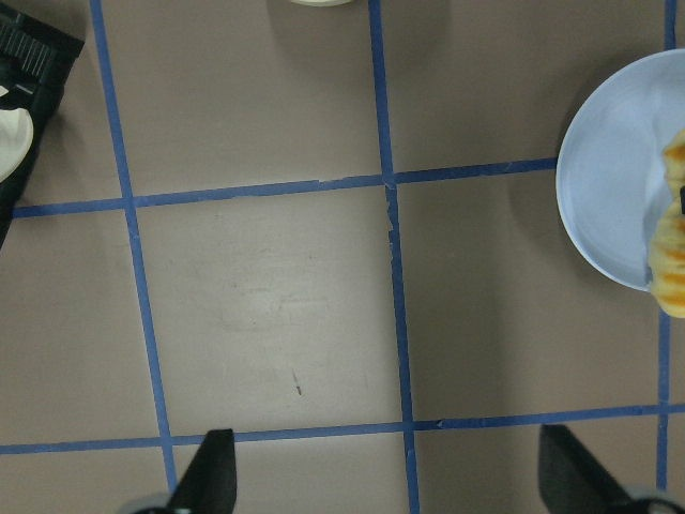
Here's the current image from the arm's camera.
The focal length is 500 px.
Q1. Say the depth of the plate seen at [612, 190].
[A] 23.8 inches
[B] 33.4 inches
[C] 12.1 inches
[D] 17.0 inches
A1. D

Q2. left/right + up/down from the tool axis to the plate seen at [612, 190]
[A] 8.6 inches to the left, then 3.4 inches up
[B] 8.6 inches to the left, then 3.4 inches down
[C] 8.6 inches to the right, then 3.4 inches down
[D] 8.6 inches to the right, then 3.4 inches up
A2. D

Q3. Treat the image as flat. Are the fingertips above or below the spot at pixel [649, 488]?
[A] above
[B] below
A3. A

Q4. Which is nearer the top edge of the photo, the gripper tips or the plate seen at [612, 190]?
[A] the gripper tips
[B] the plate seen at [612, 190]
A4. B

